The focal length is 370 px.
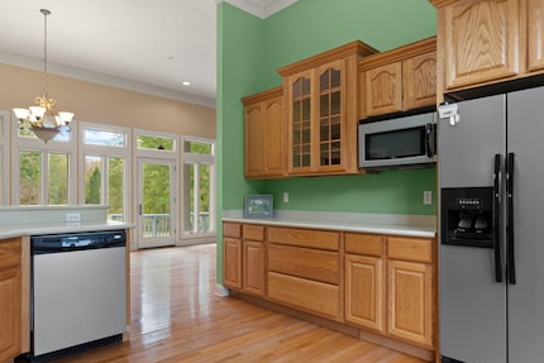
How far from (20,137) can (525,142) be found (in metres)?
7.41

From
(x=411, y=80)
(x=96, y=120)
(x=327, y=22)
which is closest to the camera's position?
(x=411, y=80)

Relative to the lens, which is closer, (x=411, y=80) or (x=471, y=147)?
(x=471, y=147)

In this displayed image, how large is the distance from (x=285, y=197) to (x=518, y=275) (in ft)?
9.01

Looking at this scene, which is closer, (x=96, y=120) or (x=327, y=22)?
(x=327, y=22)

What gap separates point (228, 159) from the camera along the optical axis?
4348 millimetres

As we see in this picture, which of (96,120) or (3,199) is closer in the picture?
(3,199)

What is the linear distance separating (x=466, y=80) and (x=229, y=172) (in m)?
2.73

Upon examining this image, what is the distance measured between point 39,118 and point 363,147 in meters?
4.41

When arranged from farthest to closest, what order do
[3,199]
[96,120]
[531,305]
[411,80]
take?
[96,120] → [3,199] → [411,80] → [531,305]

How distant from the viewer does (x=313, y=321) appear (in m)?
3.29

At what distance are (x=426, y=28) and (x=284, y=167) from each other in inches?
72.9

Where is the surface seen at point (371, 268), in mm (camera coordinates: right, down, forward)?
(774, 680, 2773)

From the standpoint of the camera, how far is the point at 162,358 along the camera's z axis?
260cm

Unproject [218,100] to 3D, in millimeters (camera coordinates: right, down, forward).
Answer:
(-624, -945, 4423)

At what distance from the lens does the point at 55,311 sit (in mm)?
2530

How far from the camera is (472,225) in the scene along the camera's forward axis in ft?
7.27

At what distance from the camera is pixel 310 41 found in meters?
4.36

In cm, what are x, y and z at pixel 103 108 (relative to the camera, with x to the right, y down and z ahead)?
(-336, -145, 761)

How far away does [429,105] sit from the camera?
9.22 ft

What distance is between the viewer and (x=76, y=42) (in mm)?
6123

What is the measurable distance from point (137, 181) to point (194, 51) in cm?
311

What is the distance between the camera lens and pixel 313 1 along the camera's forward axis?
4361mm
